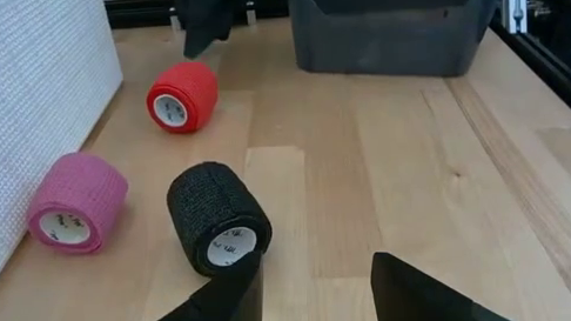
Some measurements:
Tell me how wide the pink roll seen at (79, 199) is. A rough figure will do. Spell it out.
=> Five centimetres.
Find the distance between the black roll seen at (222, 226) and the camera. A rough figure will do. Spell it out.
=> Twenty-one centimetres.
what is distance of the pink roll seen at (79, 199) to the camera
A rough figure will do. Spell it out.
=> Twenty-four centimetres.
